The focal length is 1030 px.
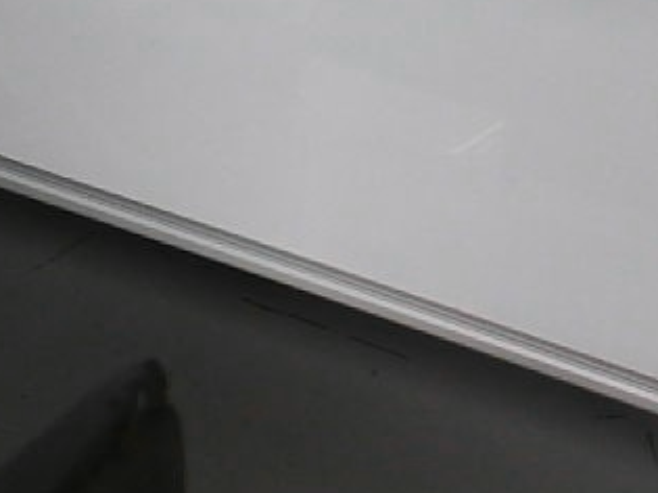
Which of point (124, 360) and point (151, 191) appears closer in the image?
point (151, 191)

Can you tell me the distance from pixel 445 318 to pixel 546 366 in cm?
5.1

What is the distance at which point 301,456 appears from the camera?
1.170 meters

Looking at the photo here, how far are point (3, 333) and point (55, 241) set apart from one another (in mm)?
118

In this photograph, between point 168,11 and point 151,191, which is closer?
point 168,11

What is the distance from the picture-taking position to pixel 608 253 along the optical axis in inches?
17.20

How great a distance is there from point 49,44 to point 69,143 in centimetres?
5.0

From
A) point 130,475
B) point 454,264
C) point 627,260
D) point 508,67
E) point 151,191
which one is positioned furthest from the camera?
point 151,191

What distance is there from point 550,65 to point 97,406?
1.075 feet

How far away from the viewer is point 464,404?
1.180 m

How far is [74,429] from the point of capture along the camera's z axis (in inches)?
3.89

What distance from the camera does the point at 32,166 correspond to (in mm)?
521

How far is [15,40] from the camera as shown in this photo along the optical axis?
1.590 feet

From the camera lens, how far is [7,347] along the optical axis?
4.037 ft

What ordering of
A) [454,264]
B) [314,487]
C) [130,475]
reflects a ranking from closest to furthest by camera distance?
[130,475]
[454,264]
[314,487]

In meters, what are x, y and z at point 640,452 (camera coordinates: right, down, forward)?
(0.349, 0.231, 1.158)

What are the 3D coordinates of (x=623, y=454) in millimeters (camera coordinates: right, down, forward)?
(330, 233, 1158)

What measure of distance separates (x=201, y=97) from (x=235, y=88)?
1.8 centimetres

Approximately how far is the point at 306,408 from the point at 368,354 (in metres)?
0.092

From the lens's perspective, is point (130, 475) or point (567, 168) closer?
point (130, 475)

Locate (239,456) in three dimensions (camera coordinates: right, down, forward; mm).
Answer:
(-96, 227, 1174)

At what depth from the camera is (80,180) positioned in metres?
0.516

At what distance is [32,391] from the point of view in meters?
1.211
